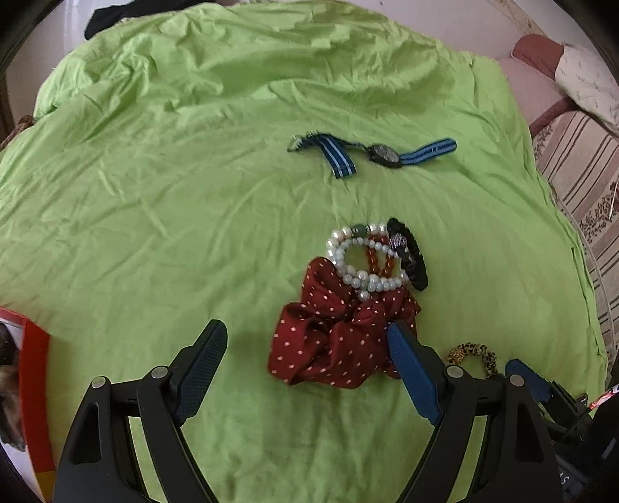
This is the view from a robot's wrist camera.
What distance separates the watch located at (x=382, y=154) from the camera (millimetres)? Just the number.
260
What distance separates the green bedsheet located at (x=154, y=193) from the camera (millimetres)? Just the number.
168
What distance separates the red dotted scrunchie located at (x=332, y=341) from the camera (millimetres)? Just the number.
103
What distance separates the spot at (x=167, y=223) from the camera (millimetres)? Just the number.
156
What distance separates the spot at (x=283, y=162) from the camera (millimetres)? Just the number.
212
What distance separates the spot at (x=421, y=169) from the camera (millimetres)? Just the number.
266
